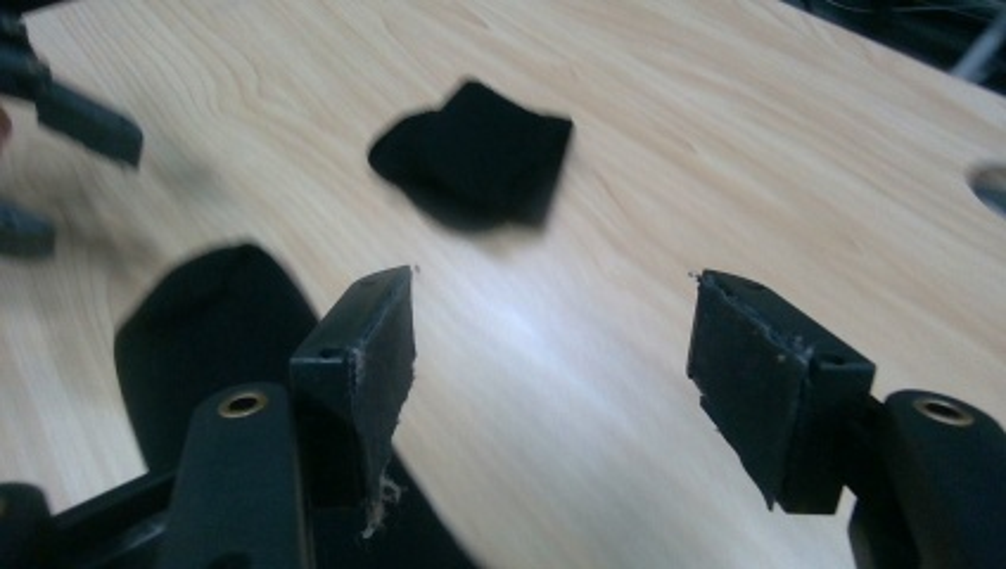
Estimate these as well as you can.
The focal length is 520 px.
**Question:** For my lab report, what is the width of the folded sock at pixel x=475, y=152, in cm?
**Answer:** 10 cm

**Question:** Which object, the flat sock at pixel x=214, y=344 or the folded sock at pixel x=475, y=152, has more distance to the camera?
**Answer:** the folded sock

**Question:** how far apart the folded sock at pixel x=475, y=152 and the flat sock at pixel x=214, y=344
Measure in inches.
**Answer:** 6 in

